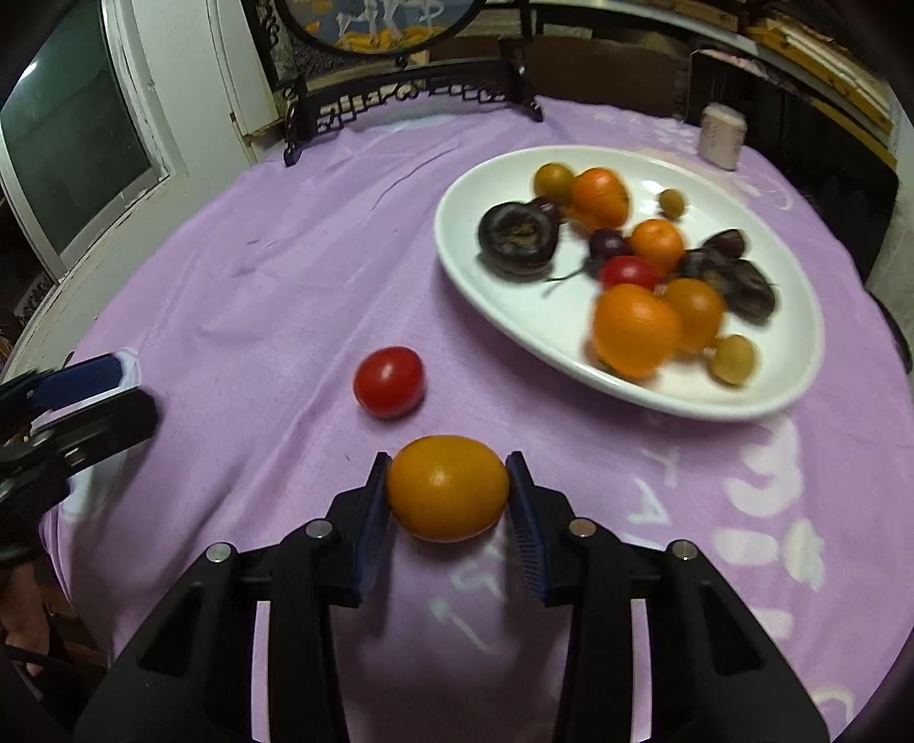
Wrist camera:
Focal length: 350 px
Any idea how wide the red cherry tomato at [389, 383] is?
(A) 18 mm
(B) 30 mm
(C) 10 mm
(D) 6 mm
B
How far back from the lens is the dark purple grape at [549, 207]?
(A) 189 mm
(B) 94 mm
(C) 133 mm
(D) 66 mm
A
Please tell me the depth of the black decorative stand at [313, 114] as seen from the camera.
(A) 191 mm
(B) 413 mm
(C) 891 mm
B
